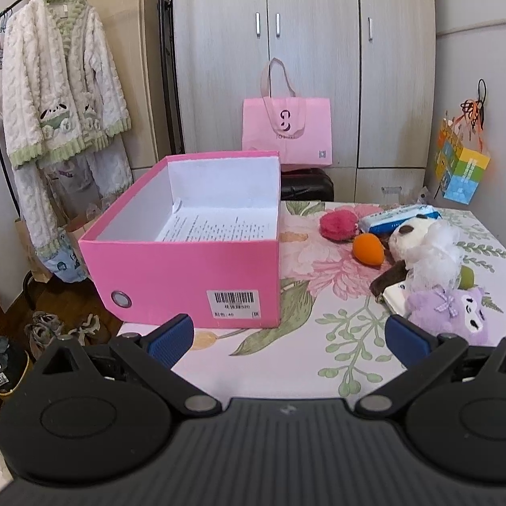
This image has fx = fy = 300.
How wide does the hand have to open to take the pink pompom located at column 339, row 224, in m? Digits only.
0.06
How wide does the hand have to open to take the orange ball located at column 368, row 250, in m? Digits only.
0.04
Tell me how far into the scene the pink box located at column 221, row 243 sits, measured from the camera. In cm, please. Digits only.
24
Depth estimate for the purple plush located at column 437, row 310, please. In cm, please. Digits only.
27
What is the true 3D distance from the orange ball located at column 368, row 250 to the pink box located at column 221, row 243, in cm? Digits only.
22
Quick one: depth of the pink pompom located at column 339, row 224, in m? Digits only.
0.43
